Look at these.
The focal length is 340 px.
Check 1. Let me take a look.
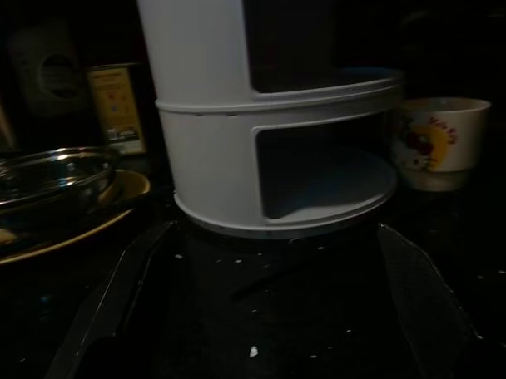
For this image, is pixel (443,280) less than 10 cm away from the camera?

yes

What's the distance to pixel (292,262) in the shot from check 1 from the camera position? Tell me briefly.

Somewhere near 25.8 cm.

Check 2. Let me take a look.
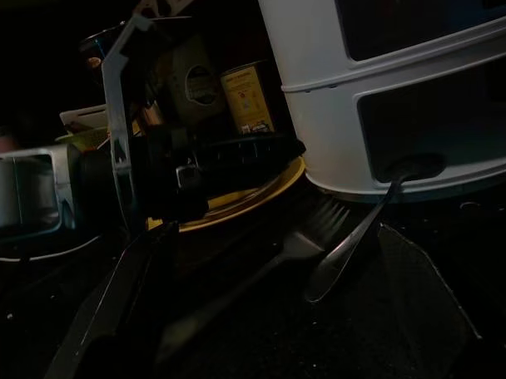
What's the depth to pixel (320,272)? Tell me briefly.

Roughly 23.2 cm.

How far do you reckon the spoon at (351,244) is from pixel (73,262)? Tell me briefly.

Estimated: 32.2 cm.

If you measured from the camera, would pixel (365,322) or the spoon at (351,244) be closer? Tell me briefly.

Looks like pixel (365,322).

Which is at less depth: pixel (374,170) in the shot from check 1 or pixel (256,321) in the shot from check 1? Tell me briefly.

Pixel (256,321) in the shot from check 1 is nearer the lens.

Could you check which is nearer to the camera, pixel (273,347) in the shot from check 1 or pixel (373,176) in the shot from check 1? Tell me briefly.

Should be pixel (273,347) in the shot from check 1.

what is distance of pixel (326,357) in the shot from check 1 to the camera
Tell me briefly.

Approximately 17.9 cm.

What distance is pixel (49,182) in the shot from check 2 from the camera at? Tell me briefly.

Approximately 17.4 cm.

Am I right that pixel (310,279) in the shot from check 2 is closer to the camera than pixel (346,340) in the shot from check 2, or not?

no

